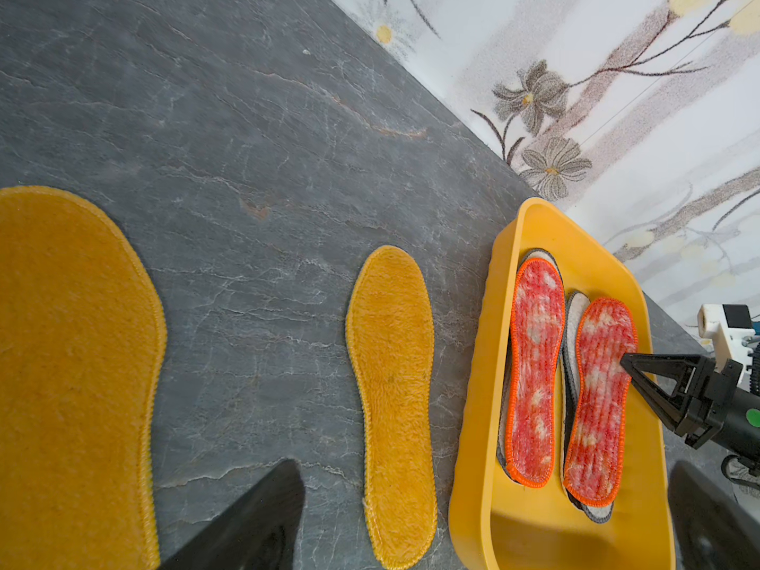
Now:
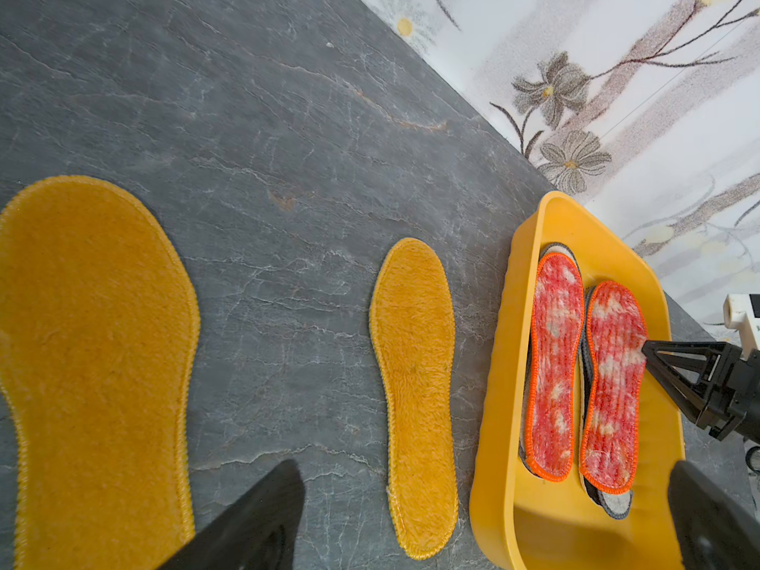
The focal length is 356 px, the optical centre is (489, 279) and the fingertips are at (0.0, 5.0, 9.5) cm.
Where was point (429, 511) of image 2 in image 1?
[407, 522]
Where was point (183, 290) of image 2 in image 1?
[148, 302]
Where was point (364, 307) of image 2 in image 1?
[340, 316]
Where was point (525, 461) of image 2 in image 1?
[505, 468]
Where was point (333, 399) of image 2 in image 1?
[307, 410]
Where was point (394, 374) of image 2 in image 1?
[371, 384]
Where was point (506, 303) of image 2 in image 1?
[486, 309]
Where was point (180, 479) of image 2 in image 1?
[143, 498]
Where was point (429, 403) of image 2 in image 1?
[407, 412]
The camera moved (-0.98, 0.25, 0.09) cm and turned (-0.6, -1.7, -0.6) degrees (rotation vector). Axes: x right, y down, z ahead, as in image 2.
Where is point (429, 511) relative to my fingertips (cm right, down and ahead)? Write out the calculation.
Same point in image 1: (407, 522)
Lens distortion: small
With the camera's turn undone = (407, 522) rotated by (0.6, 1.7, 0.6) degrees = (416, 514)
Disparity in x = 416 - 429 = -13 px
Pixels from centre = 416 - 489 = -73 px
Depth = (focal length · move right - pixels from centre · move ahead) / disparity = (356 · (-0.98) - (-73) · 0.09) / (-13) = (-348.88 - (-6.57)) / (-13) = -342.31 / (-13) = 26.3 cm
Right of the camera ≈ -4.4 cm
Down from the camera ≈ 16.1 cm
From the fingertips = (right, down, depth) - fingertips = (-4.4, 16.1, 26.3) - (0.0, 5.0, 9.5) = (-4.4, 11.1, 16.8) cm
Between the fingers? no
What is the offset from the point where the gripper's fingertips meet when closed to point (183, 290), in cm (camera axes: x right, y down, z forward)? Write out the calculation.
Same point in image 1: (148, 302)
Lens distortion: small
With the camera's turn undone = (148, 302) rotated by (0.6, 1.7, 0.6) degrees = (168, 294)
Disparity in x = 168 - 183 = -15 px
Pixels from centre = 168 - 489 = -321 px
Depth = (focal length · move right - pixels from centre · move ahead) / disparity = (356 · (-0.98) - (-321) · 0.09) / (-15) = (-348.88 - (-28.89)) / (-15) = -319.99 / (-15) = 21.3 cm
Right of the camera = (x - centre x) · depth / focal length = (183 - 489) · 21.3 / 356 = -18.3 cm
Down from the camera = (y - centre y) · depth / focal length = (290 - 279) · 21.3 / 356 = 0.7 cm
From the fingertips = (right, down, depth) - fingertips = (-18.3, 0.7, 21.3) - (0.0, 5.0, 9.5) = (-18.3, -4.3, 11.8) cm
Between the fingers? no
